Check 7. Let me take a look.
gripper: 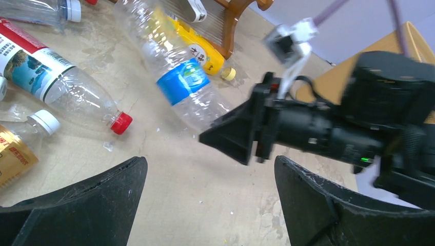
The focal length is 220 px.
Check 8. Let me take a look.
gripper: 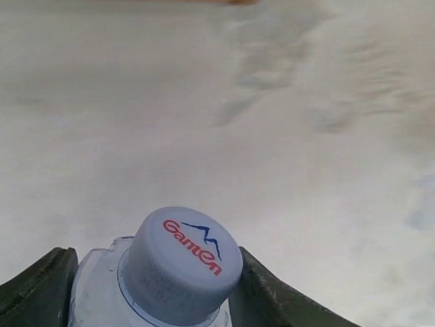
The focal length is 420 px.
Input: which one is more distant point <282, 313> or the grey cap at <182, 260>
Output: The grey cap at <182, 260>
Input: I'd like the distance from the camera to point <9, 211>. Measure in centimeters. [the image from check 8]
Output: Approximately 22.6 cm
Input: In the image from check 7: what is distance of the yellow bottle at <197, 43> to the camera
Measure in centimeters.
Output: Approximately 42.6 cm
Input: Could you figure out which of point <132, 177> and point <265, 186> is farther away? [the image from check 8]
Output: Point <265, 186>
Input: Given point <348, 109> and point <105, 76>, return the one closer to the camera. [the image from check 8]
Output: Point <105, 76>
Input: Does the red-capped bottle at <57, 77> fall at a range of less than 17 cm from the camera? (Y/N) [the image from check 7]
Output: N
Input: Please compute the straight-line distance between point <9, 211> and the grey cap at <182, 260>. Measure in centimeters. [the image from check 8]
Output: Approximately 15.1 cm
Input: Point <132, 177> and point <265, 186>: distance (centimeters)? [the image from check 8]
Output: Approximately 10.7 cm
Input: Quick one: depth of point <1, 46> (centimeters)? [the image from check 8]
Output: Approximately 21.0 cm
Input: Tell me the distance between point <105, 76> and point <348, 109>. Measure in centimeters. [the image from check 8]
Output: Approximately 20.1 cm
